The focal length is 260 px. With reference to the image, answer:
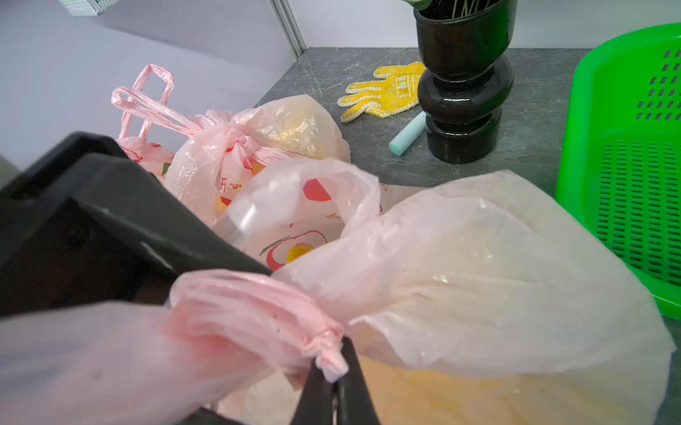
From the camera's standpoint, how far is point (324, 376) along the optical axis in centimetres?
7.5

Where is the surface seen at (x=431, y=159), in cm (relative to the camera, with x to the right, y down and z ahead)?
(13.3, -7.3, 38.6)

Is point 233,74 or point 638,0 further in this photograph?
point 233,74

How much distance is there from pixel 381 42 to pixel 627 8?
1.293 ft

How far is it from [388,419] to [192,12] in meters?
0.746

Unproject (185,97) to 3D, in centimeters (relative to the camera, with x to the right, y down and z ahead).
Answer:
(-35.5, -24.6, 57.9)

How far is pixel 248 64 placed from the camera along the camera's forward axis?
2.190 ft

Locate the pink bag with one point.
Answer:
(481, 282)

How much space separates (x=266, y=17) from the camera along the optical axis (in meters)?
0.670

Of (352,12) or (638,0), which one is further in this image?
(352,12)

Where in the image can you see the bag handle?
(312, 335)

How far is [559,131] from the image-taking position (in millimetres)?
343

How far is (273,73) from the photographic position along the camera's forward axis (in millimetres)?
727

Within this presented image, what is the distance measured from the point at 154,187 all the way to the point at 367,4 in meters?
0.633

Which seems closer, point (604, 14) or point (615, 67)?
point (615, 67)

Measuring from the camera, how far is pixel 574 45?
419 millimetres

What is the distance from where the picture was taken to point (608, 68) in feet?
0.885

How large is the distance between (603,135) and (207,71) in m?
0.723

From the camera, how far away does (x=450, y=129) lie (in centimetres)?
33.1
